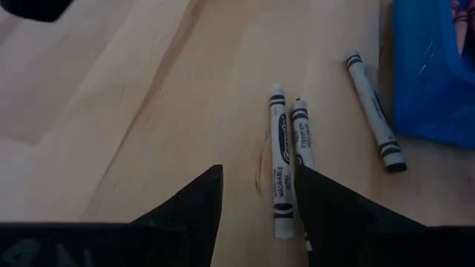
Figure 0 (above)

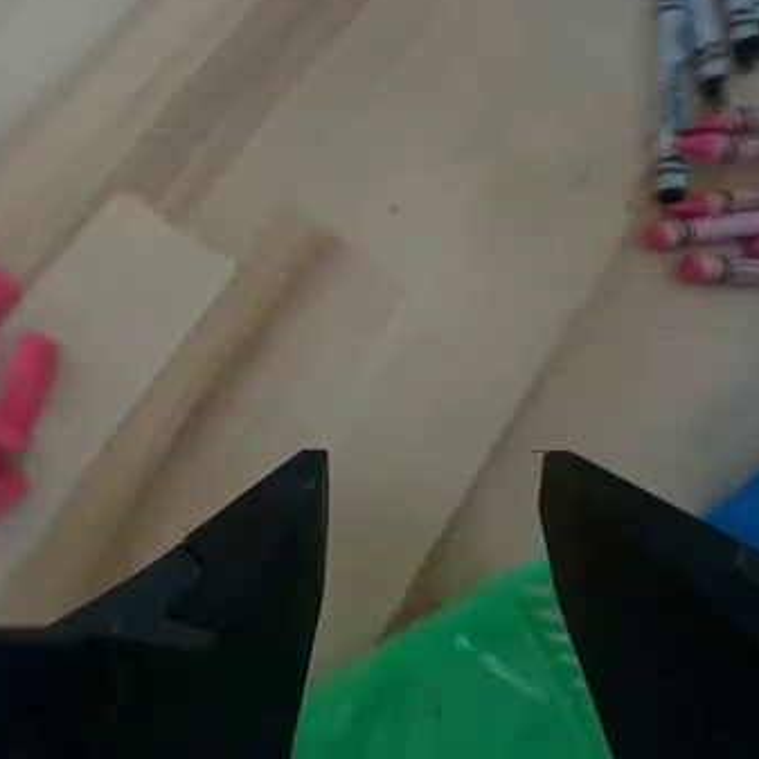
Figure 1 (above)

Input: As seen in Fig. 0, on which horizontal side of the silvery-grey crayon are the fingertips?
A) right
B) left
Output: B
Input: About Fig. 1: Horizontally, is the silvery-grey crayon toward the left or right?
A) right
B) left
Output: A
